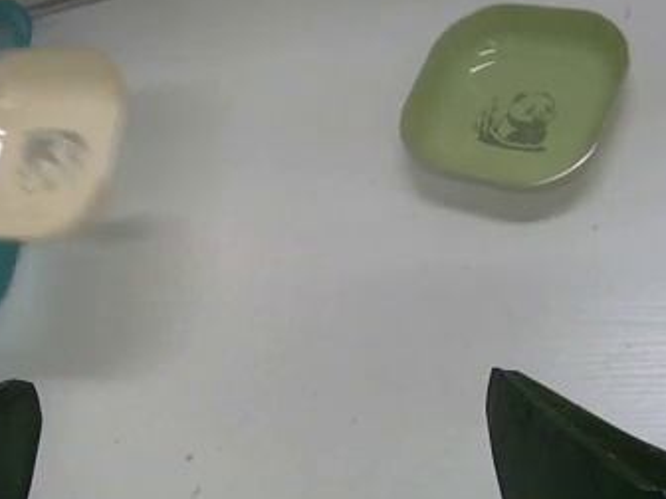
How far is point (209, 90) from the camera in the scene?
28.28 inches

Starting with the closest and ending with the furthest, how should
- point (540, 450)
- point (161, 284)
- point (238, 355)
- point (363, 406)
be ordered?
point (540, 450), point (363, 406), point (238, 355), point (161, 284)

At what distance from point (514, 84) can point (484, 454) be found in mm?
273

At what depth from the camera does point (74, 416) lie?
2.011 ft

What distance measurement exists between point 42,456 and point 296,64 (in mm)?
392

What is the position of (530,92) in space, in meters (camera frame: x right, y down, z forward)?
(0.142, -0.113, 0.580)

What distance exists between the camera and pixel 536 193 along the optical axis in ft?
1.79

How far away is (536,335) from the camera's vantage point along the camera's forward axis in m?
0.50

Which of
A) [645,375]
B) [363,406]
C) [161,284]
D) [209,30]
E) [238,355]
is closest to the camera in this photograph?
[645,375]

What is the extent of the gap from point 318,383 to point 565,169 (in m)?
0.22

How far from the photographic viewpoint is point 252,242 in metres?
0.62

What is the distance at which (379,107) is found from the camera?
2.070ft

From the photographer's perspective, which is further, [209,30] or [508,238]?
[209,30]

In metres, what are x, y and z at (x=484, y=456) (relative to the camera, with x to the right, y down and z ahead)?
(0.092, 0.127, 0.478)

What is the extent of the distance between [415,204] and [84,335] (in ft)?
0.97

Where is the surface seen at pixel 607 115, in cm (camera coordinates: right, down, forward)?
(18.0, -8.7, 52.9)

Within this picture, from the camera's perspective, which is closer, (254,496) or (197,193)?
(254,496)

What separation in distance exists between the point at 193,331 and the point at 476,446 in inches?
9.40

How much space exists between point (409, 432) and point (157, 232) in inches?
11.39

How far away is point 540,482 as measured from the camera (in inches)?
4.67

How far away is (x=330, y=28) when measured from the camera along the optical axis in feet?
2.28

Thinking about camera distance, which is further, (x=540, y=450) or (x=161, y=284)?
(x=161, y=284)

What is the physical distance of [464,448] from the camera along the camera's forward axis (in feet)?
1.59
